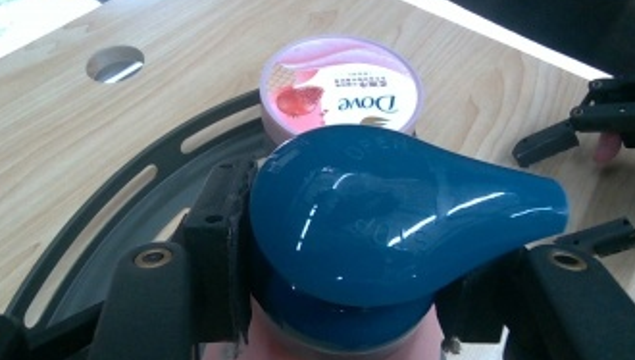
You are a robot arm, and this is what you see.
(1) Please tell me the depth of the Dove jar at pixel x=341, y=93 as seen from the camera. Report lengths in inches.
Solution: Roughly 10 inches from the viewpoint.
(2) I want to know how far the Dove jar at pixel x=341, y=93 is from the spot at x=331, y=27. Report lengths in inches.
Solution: 7 inches
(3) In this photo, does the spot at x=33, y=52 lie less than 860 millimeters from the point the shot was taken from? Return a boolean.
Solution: true
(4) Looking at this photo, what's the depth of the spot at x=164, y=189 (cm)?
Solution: Its depth is about 28 centimeters.
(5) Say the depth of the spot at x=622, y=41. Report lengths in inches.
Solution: About 41 inches from the camera.
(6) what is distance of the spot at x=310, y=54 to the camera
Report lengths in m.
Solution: I'd estimate 0.26 meters.
